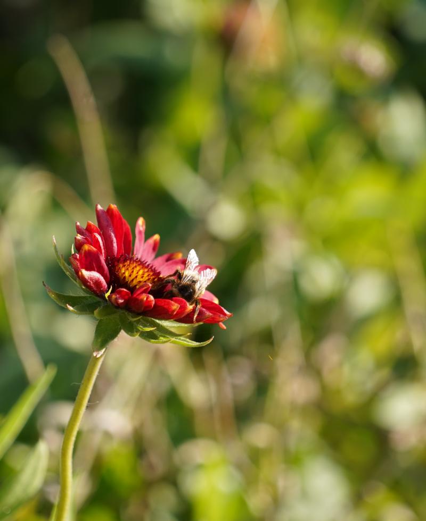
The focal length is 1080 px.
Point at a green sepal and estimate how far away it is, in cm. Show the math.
Position in the image: (173, 340)
Edge pixels: (139, 335), (209, 343)
Apparent size = √((209 − 139)² + (343 − 335)²) = 70 px
Actual size ≈ 1.6 cm
Depth = focal length × actual size ÷ apparent size = 1080 × 1.6 ÷ 70 = 24.7 cm
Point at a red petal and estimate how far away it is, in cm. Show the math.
Position in the image: (106, 231)
Edge pixels: (99, 204), (114, 256)
Apparent size = √((114 − 99)² + (256 − 204)²) = 54 px
Actual size ≈ 1.3 cm
Depth = focal length × actual size ÷ apparent size = 1080 × 1.3 ÷ 54 = 26.0 cm
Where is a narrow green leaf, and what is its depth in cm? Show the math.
Position in the image: (67, 268)
Edge pixels: (52, 237), (89, 294)
Apparent size = √((89 − 52)² + (294 − 237)²) = 68 px
Actual size ≈ 1.5 cm
Depth = focal length × actual size ÷ apparent size = 1080 × 1.5 ÷ 68 = 23.8 cm
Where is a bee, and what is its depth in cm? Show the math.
Position in the image: (190, 281)
Edge pixels: (193, 320), (194, 250)
Apparent size = √((194 − 193)² + (320 − 250)²) = 70 px
Actual size ≈ 1.6 cm
Depth = focal length × actual size ÷ apparent size = 1080 × 1.6 ÷ 70 = 24.7 cm
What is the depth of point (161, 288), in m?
0.26
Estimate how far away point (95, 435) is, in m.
0.37
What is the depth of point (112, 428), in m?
0.37
